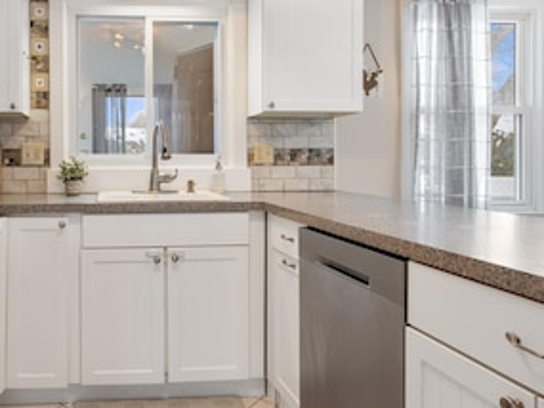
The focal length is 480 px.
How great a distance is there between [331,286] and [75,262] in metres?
1.12

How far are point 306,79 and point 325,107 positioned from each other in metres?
0.19

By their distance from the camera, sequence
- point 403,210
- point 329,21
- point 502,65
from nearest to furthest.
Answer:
point 403,210, point 329,21, point 502,65

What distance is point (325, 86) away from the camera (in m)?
2.72

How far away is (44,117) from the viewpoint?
251 cm

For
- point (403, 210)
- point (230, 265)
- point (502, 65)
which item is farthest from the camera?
point (502, 65)

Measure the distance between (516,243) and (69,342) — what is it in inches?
68.1

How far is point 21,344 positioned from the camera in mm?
1973

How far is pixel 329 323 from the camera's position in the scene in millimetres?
1641

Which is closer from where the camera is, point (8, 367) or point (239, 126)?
point (8, 367)

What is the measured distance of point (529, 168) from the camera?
12.0 feet

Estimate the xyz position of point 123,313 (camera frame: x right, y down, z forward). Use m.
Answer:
(-0.68, 0.50, 2.10)

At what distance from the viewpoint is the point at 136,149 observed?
9.11ft

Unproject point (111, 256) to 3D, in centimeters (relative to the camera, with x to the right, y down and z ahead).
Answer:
(-73, 24, 207)

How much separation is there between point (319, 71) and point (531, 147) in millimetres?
1705

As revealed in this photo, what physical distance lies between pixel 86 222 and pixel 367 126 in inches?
75.2

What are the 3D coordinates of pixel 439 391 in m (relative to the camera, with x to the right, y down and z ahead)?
(0.33, 0.40, 1.18)

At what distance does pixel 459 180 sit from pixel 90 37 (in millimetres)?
2361

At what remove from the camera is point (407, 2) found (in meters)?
3.22

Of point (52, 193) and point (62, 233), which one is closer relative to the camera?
point (62, 233)

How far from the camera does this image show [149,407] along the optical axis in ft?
7.00

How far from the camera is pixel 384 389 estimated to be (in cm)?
136

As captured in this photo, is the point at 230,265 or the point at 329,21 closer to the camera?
the point at 230,265
